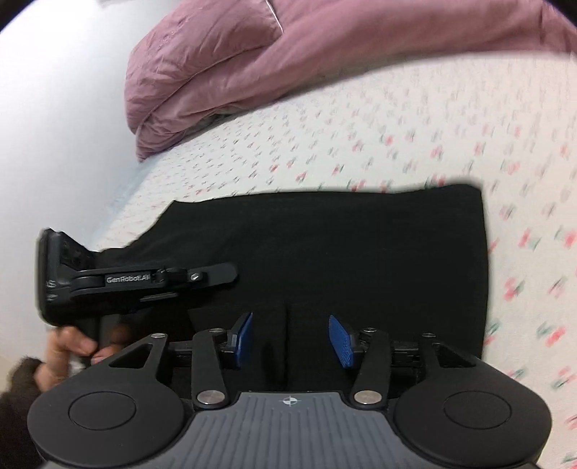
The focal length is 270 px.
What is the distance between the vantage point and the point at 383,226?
0.186m

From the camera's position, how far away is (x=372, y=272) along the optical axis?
6.50 inches

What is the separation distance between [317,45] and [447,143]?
1.248 feet

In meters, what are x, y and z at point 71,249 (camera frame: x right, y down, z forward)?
(-0.216, -0.005, 0.194)

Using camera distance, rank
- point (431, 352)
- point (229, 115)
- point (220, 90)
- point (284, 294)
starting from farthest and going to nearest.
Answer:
point (229, 115)
point (220, 90)
point (284, 294)
point (431, 352)

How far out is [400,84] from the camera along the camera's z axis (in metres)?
0.335

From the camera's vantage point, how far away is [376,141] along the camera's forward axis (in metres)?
0.259

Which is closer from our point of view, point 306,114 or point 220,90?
point 306,114

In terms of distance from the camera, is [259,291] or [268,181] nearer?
[259,291]

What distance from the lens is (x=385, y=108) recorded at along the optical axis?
299mm

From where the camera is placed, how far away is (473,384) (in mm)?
52

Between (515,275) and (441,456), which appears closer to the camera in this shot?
(441,456)

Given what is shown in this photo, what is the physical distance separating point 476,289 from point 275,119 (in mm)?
445

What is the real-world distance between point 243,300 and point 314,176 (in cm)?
14.8

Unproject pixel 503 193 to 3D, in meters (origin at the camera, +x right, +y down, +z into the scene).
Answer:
(0.158, -0.046, 0.150)

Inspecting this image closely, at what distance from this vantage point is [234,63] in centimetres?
49.8

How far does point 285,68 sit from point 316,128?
24.2 centimetres

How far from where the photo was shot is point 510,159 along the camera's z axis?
0.162 meters

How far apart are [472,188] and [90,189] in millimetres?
1500

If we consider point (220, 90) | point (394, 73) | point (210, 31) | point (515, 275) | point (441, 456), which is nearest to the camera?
point (441, 456)

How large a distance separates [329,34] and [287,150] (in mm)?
303

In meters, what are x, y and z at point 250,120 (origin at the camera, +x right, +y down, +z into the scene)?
(-0.091, -0.289, 0.519)

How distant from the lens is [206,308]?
21.4cm
